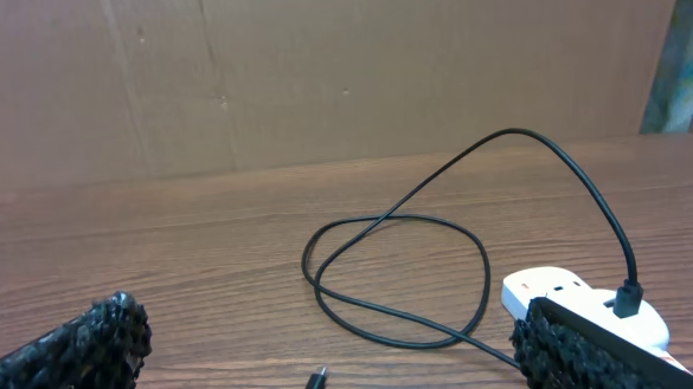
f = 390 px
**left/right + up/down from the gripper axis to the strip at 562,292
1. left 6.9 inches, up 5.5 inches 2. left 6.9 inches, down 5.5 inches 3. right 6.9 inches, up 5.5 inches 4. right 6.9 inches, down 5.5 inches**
4.

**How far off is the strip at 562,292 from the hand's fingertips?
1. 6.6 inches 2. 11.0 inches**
2.

